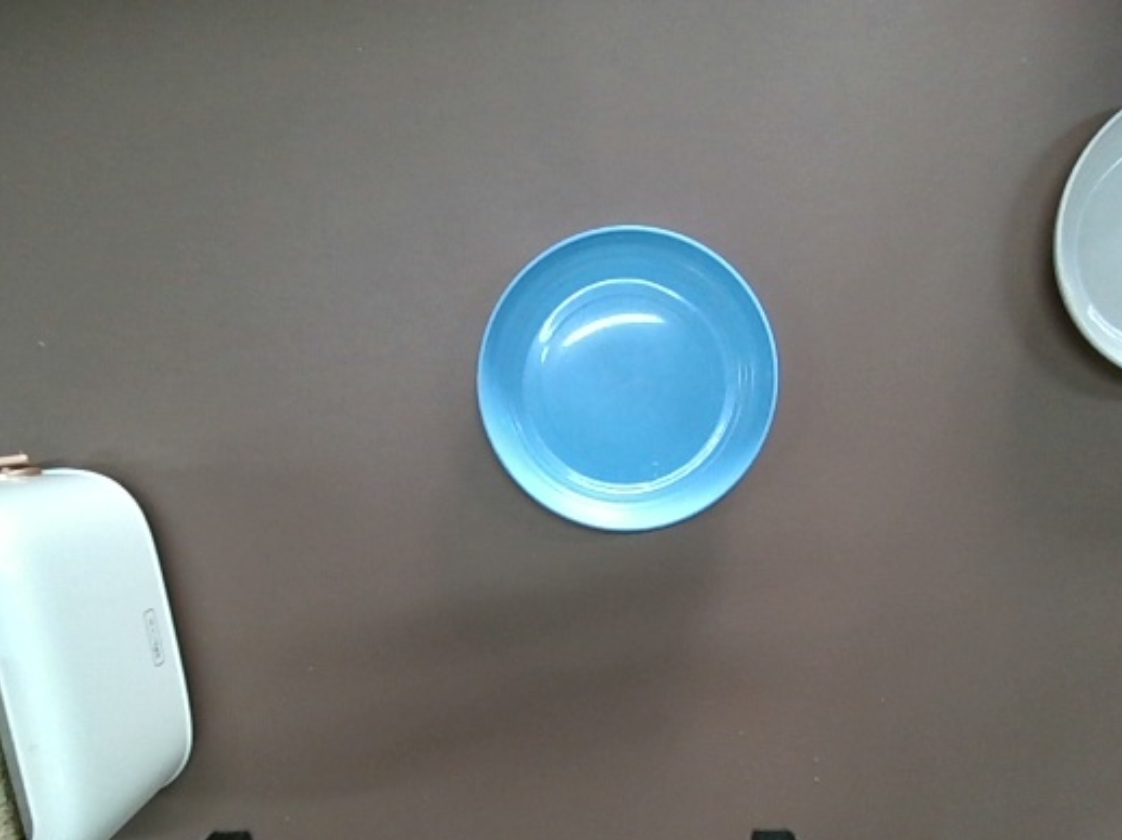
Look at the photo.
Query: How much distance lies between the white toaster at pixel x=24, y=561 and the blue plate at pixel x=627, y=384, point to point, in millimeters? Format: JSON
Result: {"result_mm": 372}
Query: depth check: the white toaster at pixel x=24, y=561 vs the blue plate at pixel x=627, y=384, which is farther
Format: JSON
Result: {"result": "blue plate"}
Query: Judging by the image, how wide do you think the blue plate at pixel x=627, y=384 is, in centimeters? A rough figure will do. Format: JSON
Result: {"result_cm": 20}
